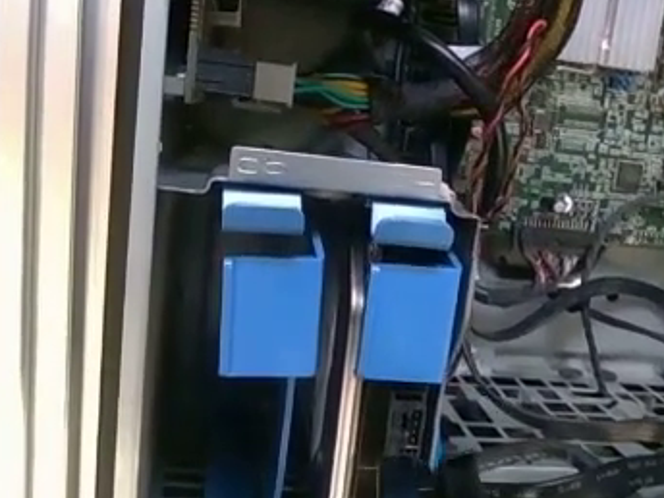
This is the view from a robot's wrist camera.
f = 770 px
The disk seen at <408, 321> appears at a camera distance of 6in.
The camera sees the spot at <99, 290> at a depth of 12in.
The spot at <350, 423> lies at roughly 7in from the camera.
